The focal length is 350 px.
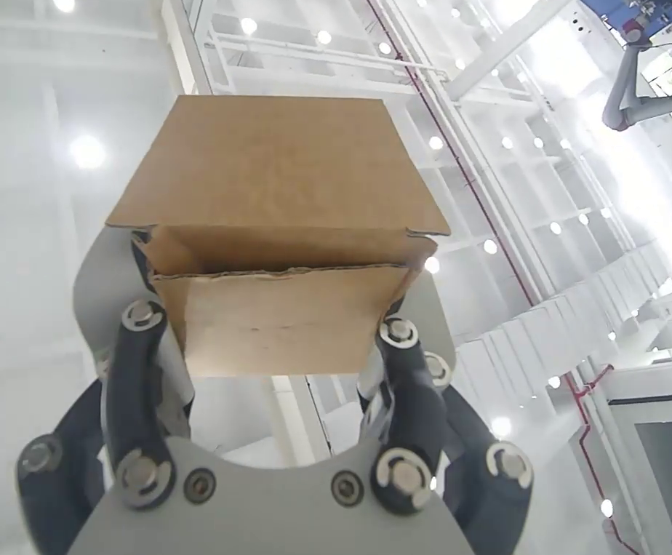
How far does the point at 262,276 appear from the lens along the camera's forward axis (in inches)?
3.47

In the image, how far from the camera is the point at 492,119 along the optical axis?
7.246 m

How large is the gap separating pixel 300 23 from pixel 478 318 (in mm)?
6688

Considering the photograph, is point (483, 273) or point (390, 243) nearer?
point (390, 243)

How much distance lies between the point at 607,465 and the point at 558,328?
99.73 inches

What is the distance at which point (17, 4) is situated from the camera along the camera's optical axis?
4138mm

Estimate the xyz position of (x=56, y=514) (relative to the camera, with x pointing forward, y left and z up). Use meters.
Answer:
(0.059, 0.052, -0.046)

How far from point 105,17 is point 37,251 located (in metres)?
4.413

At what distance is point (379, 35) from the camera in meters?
7.048

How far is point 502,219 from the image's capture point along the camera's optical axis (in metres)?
7.253

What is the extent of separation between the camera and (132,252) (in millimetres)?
82

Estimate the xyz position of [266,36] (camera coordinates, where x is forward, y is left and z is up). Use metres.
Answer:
(6.419, 1.339, 4.866)

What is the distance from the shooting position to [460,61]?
7158mm

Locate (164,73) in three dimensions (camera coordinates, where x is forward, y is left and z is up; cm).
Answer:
(553.0, 305.9, 369.6)

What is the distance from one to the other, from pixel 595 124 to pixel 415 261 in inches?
346.95

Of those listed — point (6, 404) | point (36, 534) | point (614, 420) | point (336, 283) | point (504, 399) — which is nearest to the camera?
point (36, 534)

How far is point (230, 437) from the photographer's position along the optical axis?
5.007m

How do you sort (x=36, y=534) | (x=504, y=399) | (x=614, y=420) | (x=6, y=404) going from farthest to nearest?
(x=614, y=420) → (x=504, y=399) → (x=6, y=404) → (x=36, y=534)

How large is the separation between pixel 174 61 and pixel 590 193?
837.2 centimetres

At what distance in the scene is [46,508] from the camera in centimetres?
5.9

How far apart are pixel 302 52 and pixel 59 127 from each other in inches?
187.39

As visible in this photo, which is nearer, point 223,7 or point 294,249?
point 294,249

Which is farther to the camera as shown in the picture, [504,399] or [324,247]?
[504,399]
